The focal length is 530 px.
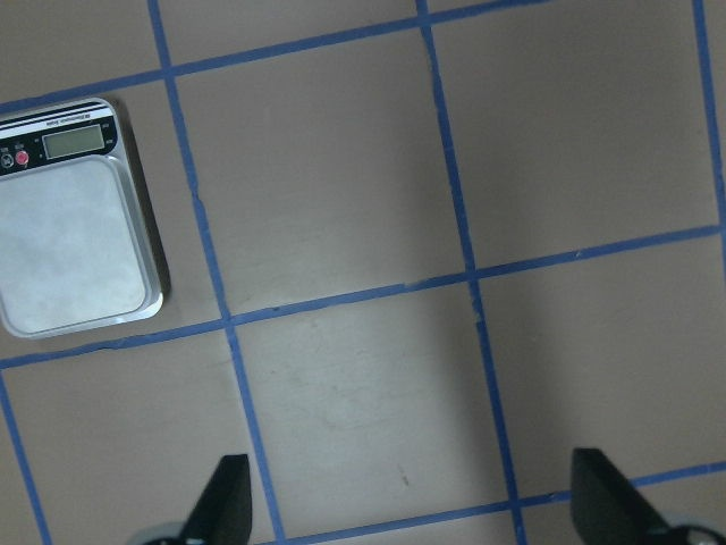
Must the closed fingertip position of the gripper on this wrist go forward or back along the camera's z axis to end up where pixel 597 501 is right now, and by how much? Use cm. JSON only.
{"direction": "back", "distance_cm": 3.2}

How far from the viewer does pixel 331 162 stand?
0.493 m

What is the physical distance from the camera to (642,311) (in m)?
0.503

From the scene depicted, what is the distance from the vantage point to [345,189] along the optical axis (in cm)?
49.6

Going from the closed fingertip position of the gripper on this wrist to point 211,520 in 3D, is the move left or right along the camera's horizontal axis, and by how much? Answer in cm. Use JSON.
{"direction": "left", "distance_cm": 4.6}

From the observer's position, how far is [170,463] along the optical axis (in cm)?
53.0

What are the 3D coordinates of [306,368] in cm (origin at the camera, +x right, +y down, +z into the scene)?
(-5.8, 9.2, 51.6)

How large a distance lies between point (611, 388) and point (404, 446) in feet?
0.690

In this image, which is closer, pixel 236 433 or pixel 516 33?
pixel 516 33

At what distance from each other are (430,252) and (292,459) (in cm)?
24.8

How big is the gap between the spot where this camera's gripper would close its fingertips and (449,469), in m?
0.396

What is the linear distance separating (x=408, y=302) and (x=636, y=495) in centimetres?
39.0

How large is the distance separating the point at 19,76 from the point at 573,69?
0.512 metres

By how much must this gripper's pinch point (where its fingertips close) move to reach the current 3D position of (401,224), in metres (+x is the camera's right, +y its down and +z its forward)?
(0.021, -0.105, 0.338)

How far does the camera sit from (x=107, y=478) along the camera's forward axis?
53.3cm

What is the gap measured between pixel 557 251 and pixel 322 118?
0.832 ft

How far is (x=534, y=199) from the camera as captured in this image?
0.493 meters

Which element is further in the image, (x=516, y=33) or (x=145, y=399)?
(x=145, y=399)

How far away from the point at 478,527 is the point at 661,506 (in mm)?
185

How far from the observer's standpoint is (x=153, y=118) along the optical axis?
491 millimetres

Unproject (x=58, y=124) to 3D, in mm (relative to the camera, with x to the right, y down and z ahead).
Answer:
(-277, -135, 473)

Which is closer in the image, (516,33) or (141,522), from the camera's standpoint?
(516,33)

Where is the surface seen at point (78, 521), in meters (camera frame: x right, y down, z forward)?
(-0.295, 0.254, 0.539)

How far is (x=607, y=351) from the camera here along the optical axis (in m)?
0.508

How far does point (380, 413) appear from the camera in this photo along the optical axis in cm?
52.0
